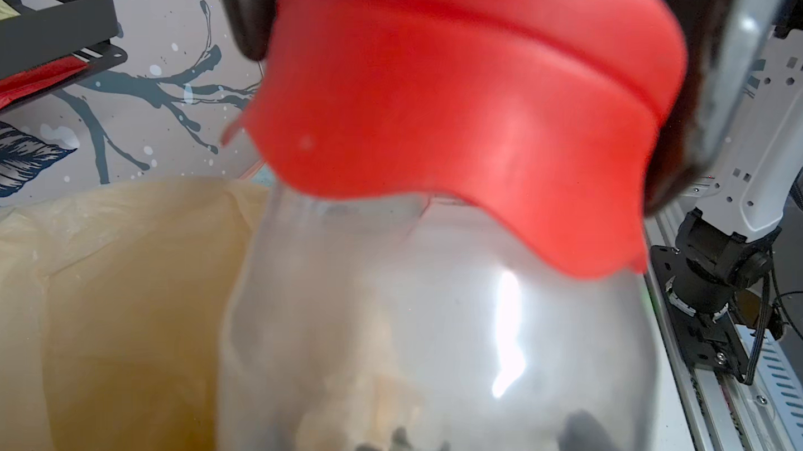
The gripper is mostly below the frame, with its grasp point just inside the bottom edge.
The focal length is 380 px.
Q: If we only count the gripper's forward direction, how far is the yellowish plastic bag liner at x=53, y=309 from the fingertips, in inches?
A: 4.8in
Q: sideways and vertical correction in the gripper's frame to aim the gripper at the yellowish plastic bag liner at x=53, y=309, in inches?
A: left by 8.8in, then down by 2.4in
